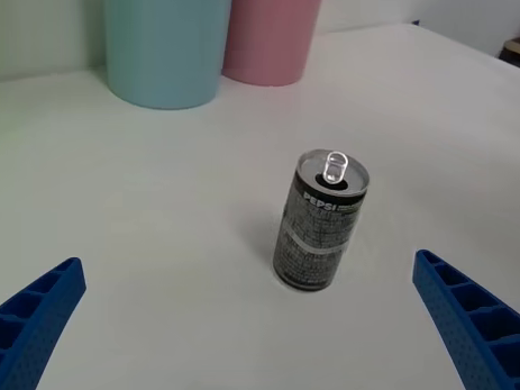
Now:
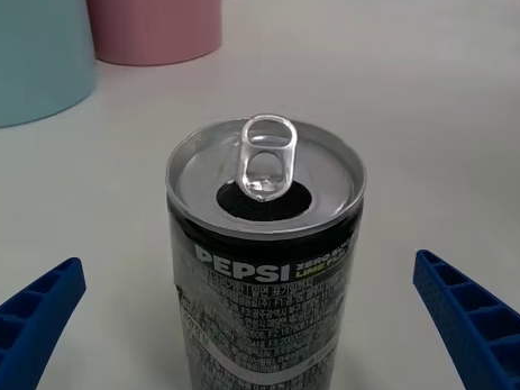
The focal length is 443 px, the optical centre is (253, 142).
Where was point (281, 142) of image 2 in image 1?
[341, 163]
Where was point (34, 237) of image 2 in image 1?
[190, 178]
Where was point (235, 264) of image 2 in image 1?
[318, 201]
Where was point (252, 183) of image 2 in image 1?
[327, 176]
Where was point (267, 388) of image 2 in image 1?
[313, 255]
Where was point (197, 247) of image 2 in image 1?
[305, 192]
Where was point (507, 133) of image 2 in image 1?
[478, 185]
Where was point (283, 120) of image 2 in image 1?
[343, 155]
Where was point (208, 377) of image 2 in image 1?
[288, 250]
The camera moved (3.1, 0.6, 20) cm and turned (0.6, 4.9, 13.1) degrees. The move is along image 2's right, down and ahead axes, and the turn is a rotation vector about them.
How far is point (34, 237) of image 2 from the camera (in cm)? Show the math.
In image 1: (190, 178)
Lens distortion: small
Without the rotation = (190, 178) rotated by (-0.6, -4.9, -13.1) degrees = (162, 201)
Disparity in x = 162 - 34 = 128 px
Pixels from centre = 162 - 253 = -91 px
Depth = (focal length * move right - pixels from centre * move ahead) / disparity = (443 * 3.1 - (-91) * 20) / 128 = (1373.3 - (-1820)) / 128 = 3193.3 / 128 = 24.9 cm
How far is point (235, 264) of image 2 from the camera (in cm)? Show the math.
In image 1: (318, 201)
Lens distortion: small
Without the rotation = (318, 201) rotated by (-0.6, -4.9, -13.1) degrees = (292, 193)
Disparity in y = 193 - 264 = -71 px
Pixels from centre = 193 - 142 = 51 px
Depth = (focal length * move down - pixels from centre * move ahead) / disparity = (443 * 0.6 - 51 * 20) / (-71) = (265.8 - 1020) / (-71) = -754.2 / (-71) = 10.6 cm
